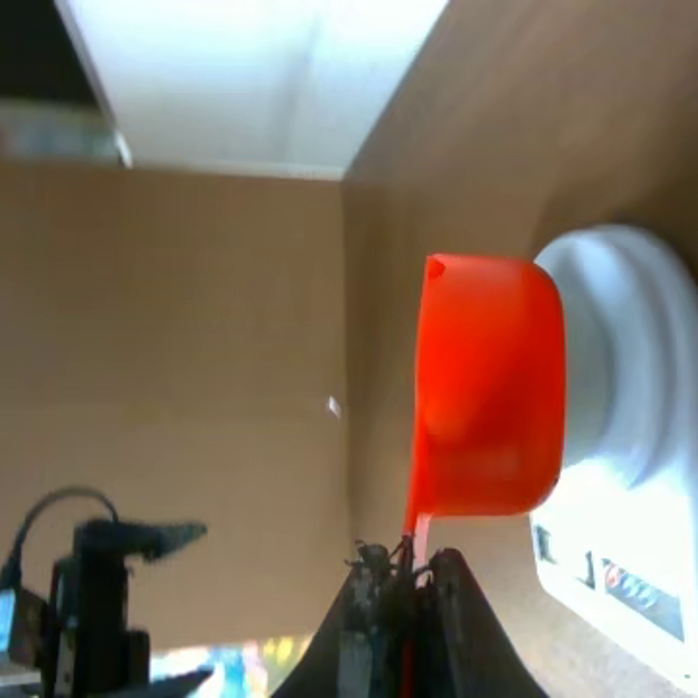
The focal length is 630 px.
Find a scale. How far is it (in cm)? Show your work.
Location: (625, 522)
Edge pixels: (617, 225), (626, 650)
Apparent span = √((626 - 617)² + (650 - 225)²) = 425 px
Actual span ≈ 22.3 cm
Distance = focal length · actual span / apparent span = 630 · 22.3 / 425 = 33.1 cm
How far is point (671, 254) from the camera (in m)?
0.30
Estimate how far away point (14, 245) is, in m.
1.00
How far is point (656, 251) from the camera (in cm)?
30.4
